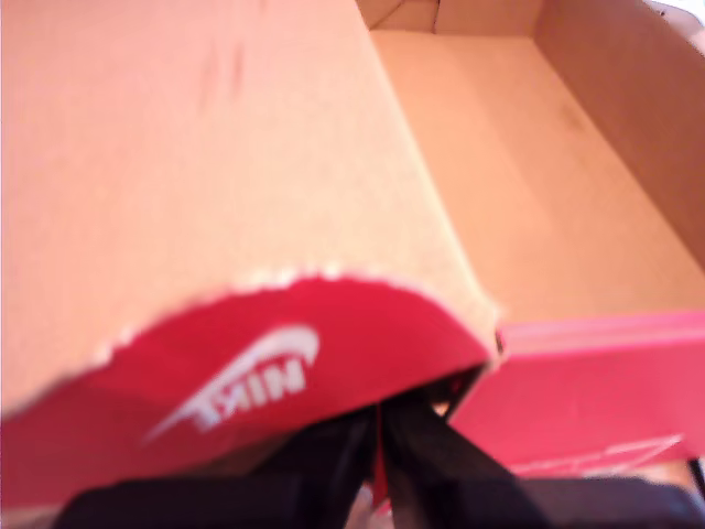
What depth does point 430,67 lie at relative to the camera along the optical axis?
35.6 centimetres

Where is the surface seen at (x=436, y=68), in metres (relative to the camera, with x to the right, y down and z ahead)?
(0.051, -0.147, 0.355)

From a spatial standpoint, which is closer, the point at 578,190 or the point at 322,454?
the point at 322,454

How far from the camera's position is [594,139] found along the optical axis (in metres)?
0.315

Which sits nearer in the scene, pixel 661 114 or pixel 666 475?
pixel 666 475

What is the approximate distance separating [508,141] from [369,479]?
248 mm

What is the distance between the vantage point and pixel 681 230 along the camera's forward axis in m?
0.262

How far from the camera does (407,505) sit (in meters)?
0.090

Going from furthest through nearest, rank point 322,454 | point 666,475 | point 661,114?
point 661,114, point 666,475, point 322,454

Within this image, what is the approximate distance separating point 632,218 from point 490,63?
0.166 meters

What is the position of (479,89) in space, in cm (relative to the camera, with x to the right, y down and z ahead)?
(7.8, -12.7, 34.2)

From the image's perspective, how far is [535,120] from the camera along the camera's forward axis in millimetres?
323

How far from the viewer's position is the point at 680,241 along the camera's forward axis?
26.2cm

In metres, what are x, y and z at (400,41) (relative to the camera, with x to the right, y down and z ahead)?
(0.027, -0.176, 0.377)

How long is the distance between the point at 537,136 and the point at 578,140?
26 millimetres

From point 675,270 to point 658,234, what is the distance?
2.5 centimetres

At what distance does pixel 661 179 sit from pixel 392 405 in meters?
0.242

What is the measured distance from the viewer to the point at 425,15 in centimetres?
37.8

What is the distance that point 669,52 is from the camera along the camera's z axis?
0.858 feet

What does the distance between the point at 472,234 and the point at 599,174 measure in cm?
9.9

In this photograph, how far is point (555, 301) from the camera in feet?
0.746

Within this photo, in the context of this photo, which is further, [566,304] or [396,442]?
[566,304]

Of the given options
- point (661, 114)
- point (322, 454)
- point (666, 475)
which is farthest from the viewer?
point (661, 114)
